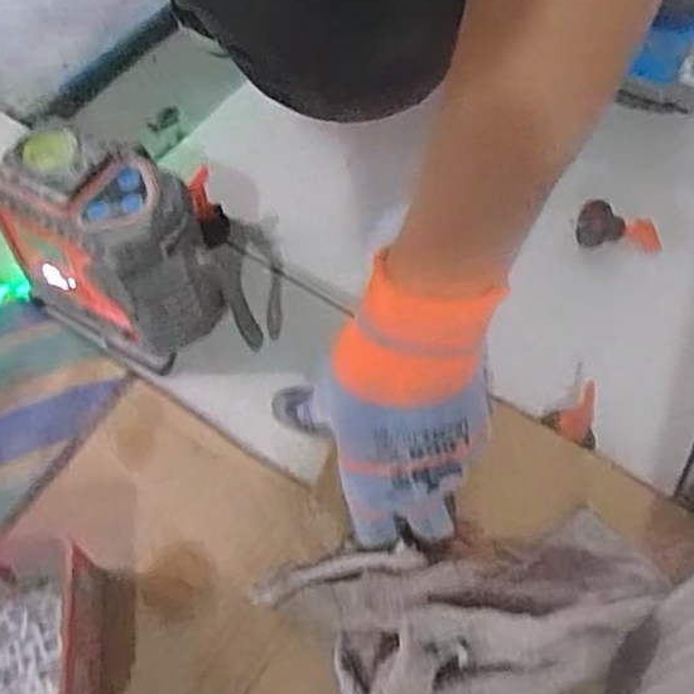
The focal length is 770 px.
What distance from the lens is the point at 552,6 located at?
0.270 meters

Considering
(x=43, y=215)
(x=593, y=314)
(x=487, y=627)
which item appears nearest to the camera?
(x=487, y=627)

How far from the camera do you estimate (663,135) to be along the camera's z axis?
58.4 cm

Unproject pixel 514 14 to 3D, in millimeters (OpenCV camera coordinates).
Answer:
(63, -125, 283)

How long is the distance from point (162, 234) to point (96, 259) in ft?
0.118

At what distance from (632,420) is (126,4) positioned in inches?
21.45

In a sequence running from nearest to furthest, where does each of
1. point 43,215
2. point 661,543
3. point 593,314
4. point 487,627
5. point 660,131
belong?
point 487,627 → point 43,215 → point 661,543 → point 593,314 → point 660,131

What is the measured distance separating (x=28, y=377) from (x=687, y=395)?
0.391 meters

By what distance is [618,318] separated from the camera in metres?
0.502

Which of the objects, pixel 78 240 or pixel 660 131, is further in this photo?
pixel 660 131

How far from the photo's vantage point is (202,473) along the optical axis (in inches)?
16.77

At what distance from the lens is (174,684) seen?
38.1cm

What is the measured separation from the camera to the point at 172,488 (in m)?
0.422

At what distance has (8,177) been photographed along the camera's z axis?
378 mm

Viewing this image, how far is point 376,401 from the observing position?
0.369 meters

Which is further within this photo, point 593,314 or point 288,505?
point 593,314

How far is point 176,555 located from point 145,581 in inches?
0.74

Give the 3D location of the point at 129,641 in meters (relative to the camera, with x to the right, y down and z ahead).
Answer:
(-0.107, 0.142, 0.388)

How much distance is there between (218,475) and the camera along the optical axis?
1.397ft

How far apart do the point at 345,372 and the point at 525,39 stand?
0.560 ft

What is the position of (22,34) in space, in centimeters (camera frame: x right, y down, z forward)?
(-29.4, -28.2, 65.3)

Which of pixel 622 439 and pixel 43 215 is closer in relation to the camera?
pixel 43 215
